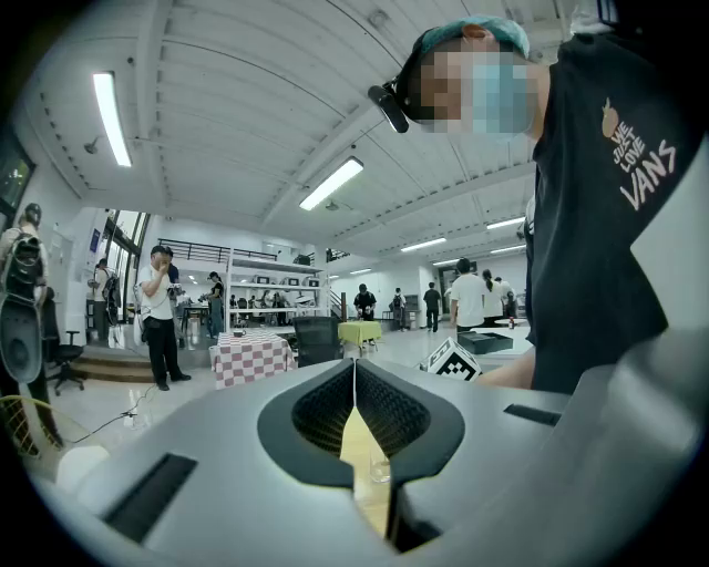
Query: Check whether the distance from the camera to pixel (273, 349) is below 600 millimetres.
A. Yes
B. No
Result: B. No
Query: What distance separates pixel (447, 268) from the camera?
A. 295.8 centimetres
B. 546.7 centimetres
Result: B. 546.7 centimetres
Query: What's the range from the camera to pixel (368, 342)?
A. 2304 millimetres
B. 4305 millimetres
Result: B. 4305 millimetres
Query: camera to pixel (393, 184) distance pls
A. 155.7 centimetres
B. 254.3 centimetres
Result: B. 254.3 centimetres
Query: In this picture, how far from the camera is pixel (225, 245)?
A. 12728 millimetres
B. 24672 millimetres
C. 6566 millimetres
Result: C. 6566 millimetres
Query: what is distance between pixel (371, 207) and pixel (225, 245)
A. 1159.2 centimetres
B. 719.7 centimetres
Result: B. 719.7 centimetres
